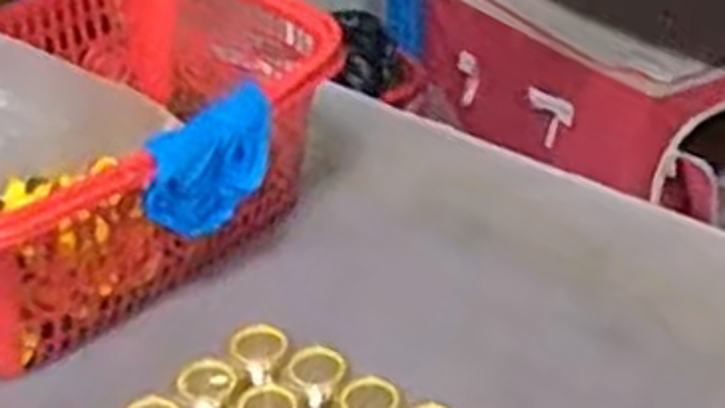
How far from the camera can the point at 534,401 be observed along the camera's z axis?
0.621 m

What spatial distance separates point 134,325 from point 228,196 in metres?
0.089

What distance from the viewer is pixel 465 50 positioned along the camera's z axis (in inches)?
66.08

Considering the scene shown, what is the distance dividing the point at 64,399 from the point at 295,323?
125 mm

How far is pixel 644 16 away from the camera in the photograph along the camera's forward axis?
180.7 cm

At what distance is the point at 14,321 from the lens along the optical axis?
0.671m

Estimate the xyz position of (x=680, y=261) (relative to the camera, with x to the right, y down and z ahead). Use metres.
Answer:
(0.182, 0.034, 0.734)

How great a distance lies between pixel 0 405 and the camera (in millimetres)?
685

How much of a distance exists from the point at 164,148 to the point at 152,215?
3.7cm

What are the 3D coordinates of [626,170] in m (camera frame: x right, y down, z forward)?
(0.315, -0.040, 1.527)

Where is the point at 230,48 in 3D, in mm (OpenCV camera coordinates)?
(-88, -103, 864)

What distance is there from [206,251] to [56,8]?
19.7cm

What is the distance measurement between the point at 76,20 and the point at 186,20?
0.234 feet

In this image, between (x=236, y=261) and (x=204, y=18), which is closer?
(x=236, y=261)

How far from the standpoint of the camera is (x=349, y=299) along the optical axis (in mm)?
735

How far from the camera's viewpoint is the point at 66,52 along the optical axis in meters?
0.819

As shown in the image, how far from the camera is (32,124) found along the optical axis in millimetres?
703

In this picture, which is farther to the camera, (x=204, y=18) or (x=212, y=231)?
(x=204, y=18)

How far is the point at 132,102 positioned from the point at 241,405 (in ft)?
0.813

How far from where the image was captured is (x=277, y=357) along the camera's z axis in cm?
61.0
